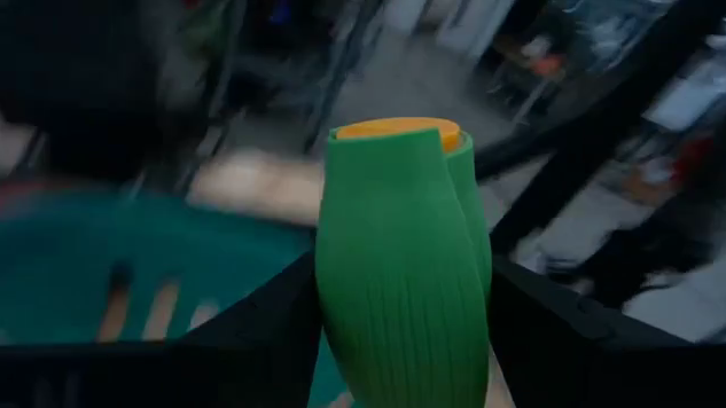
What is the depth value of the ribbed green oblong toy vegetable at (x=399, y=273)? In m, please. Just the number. 0.074
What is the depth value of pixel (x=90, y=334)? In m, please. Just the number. 0.241
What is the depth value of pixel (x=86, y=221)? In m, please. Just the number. 0.248
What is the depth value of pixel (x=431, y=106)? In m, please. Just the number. 4.135
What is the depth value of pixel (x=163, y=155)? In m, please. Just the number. 0.281
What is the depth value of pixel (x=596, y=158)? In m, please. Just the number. 0.305
